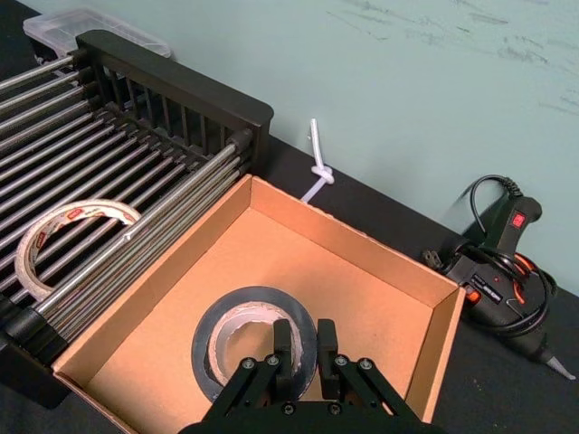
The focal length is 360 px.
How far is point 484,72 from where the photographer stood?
26.5 centimetres

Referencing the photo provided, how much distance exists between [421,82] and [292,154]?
0.15 m

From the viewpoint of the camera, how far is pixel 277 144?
1.335 ft

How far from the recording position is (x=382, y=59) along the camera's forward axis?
29.9cm

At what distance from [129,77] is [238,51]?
4.50 inches

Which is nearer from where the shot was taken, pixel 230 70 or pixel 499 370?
pixel 499 370

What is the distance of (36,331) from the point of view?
17.8 centimetres

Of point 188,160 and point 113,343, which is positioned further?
point 188,160

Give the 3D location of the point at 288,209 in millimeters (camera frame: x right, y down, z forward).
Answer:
(-3, -11, 314)

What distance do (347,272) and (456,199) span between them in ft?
0.44

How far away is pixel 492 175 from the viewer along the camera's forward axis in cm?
30.9

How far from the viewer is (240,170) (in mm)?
304

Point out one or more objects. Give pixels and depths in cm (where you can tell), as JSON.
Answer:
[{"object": "white tie", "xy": [317, 167]}, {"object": "silver tape", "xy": [225, 313]}, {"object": "brown box", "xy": [298, 253], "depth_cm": 31.5}]

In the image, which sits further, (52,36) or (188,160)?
(52,36)

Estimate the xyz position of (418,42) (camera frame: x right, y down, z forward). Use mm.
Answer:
(99, -141, 276)

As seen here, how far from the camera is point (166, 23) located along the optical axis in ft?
1.33

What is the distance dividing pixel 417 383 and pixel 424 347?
3.4 cm

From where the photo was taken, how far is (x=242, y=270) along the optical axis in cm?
29.6
